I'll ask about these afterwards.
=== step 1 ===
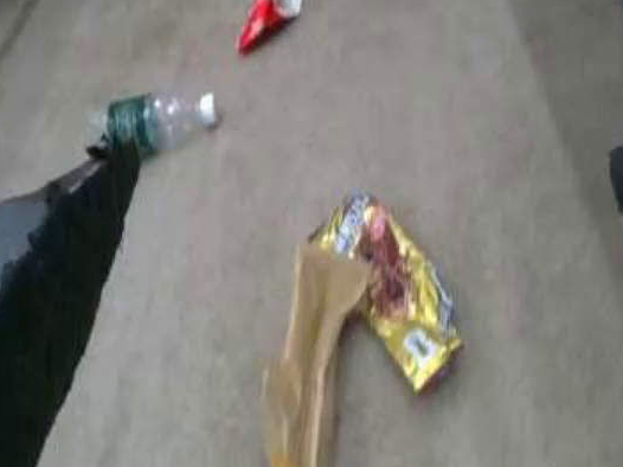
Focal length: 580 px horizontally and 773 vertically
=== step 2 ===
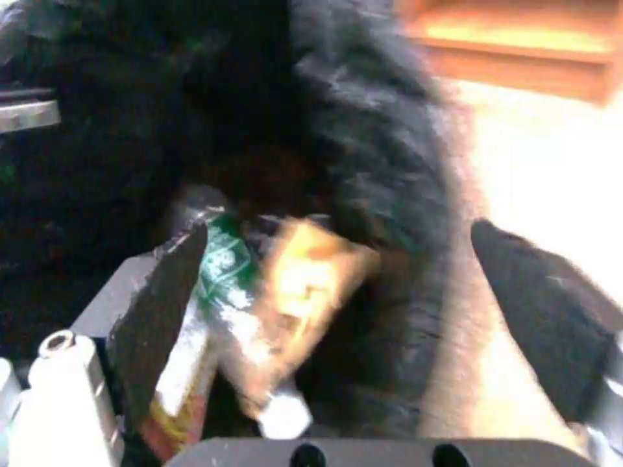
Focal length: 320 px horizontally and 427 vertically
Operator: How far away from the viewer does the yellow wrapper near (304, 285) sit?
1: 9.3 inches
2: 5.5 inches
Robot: 1: 9.3 inches
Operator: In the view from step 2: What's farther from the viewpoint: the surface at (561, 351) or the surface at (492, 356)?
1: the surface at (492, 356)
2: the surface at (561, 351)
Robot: 1: the surface at (492, 356)
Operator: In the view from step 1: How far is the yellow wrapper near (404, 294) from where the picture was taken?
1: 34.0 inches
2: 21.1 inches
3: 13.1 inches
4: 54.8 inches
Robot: 2: 21.1 inches
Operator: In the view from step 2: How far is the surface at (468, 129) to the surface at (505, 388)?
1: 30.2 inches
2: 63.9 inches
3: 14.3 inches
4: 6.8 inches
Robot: 3: 14.3 inches
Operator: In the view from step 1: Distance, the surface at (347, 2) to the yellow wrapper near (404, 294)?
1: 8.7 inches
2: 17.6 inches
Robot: 2: 17.6 inches
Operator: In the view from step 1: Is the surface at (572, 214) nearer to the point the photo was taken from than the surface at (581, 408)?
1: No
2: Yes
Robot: 1: No
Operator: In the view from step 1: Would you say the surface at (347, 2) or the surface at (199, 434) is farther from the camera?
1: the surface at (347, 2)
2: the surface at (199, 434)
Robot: 1: the surface at (347, 2)
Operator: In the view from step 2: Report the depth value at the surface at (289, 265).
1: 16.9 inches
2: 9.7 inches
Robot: 2: 9.7 inches
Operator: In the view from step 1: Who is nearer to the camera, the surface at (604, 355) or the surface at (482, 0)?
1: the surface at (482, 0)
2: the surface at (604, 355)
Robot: 2: the surface at (604, 355)
